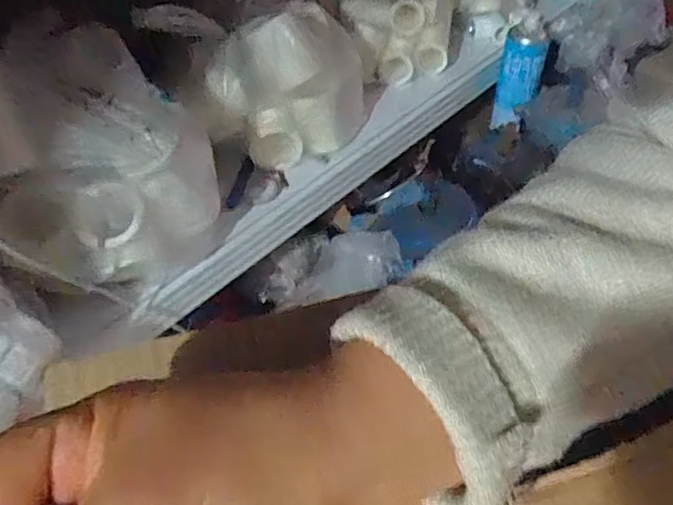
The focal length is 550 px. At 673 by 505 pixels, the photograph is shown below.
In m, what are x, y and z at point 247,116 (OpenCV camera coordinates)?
(-0.104, -0.161, 0.651)

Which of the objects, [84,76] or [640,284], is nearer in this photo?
[640,284]

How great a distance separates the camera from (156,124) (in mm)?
535

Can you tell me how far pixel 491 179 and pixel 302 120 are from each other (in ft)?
0.991

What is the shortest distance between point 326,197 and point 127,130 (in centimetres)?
26.4

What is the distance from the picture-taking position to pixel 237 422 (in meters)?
0.155

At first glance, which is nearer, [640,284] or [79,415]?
[79,415]

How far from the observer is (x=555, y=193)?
8.46 inches

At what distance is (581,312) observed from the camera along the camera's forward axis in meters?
0.182

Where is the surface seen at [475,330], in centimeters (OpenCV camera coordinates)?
(4.4, 2.4, 17.2)

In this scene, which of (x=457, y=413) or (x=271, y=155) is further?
(x=271, y=155)

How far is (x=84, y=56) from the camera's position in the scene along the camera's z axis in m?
0.562

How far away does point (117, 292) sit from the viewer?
0.558m

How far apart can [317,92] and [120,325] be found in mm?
342

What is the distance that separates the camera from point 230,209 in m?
0.657

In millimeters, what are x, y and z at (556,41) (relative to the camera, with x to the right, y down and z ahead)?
(367, -353, 883)

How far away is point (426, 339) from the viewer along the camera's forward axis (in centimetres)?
16.5

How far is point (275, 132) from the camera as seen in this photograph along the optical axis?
670 millimetres

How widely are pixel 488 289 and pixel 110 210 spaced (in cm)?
43.3

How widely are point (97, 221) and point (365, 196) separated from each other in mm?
414

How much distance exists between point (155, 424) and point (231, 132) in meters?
0.550

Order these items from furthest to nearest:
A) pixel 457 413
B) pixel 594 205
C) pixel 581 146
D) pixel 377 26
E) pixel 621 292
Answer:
pixel 377 26 > pixel 581 146 > pixel 594 205 > pixel 621 292 > pixel 457 413

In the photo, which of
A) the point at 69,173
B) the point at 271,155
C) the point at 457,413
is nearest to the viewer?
the point at 457,413
